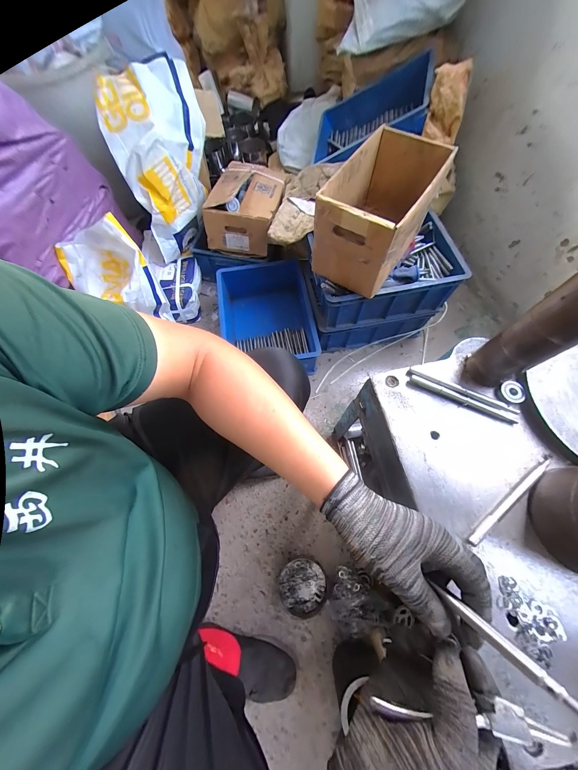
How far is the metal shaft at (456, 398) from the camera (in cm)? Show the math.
Edges: (407, 375), (519, 421)
Real size ≈ 18.8 cm
Size in the image = √((519 − 407)² + (421 − 375)²) = 121 px
Focal length ≈ 260 px
Depth = focal length × real size / size in the image = 260 × 18.8 / 121 = 40.4 cm
